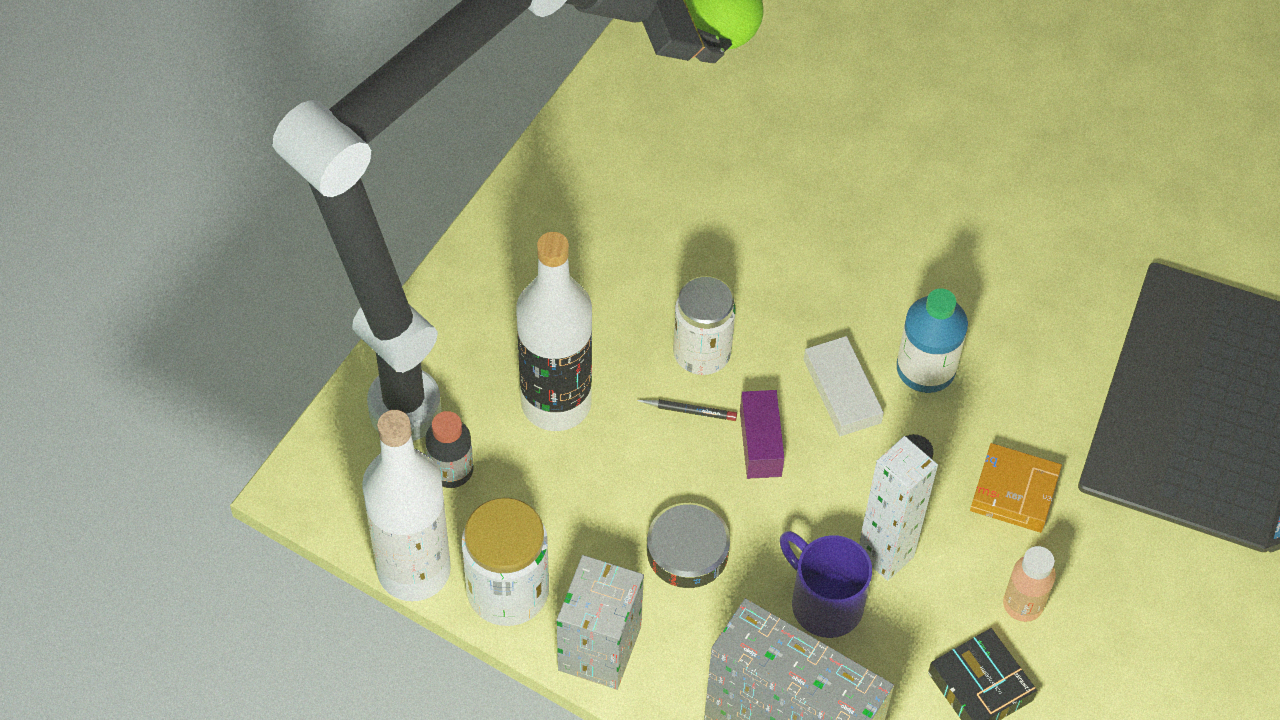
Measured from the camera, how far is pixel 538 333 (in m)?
2.44

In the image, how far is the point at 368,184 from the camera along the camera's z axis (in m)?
3.58

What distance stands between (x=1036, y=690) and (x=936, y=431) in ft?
1.05

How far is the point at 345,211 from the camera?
7.192ft

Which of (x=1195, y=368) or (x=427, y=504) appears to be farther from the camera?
(x=1195, y=368)

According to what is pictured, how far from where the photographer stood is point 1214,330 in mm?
2662

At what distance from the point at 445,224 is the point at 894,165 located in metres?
0.95

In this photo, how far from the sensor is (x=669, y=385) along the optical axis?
262.8cm

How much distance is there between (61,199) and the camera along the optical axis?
11.668ft

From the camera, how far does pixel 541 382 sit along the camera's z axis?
2.51 metres

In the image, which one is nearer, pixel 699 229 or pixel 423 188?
pixel 699 229

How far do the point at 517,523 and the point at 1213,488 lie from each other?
741 mm

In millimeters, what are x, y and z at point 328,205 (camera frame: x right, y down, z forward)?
(-278, -138, 2181)

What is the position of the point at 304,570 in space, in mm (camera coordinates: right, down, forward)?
(-447, 281, 3258)

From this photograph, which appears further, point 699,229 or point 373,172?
point 373,172

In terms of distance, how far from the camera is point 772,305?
105.63 inches

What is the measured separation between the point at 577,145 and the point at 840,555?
0.61m
